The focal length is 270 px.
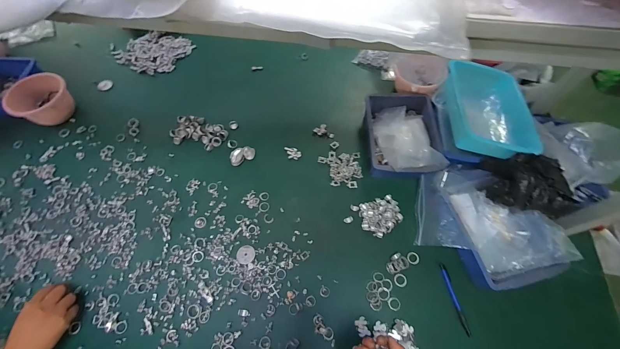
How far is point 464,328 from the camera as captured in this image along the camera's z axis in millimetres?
542

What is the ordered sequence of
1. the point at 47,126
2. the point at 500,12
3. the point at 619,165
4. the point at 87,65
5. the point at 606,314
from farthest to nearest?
the point at 87,65 > the point at 47,126 > the point at 619,165 > the point at 606,314 > the point at 500,12

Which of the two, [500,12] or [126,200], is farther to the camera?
[126,200]

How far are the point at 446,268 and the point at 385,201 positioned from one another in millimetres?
195

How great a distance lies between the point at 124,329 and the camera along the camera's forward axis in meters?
0.547

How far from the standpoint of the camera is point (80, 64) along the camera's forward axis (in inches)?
34.90

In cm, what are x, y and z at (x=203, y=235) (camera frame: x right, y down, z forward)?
(-25.3, 14.3, 63.6)

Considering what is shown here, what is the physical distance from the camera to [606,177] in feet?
2.041

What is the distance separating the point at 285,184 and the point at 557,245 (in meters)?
0.592

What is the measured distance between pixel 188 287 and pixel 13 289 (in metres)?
0.371

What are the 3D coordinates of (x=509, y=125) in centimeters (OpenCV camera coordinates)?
(50.5, -12.5, 68.1)

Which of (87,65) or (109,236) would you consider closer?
(109,236)

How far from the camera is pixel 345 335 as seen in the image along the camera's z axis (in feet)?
1.772

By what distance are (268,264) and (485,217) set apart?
51.5cm

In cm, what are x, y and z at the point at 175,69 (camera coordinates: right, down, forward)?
(-44.3, -34.7, 88.7)

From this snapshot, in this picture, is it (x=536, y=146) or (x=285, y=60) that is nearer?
(x=536, y=146)

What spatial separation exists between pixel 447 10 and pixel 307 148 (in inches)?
20.43

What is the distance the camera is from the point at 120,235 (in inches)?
24.84

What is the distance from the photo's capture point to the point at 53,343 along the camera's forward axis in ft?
1.592

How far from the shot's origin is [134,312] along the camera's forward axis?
0.559 metres

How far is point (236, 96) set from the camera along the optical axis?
2.725ft

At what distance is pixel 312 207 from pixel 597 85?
7.627ft

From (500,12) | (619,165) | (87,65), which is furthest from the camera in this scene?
(87,65)
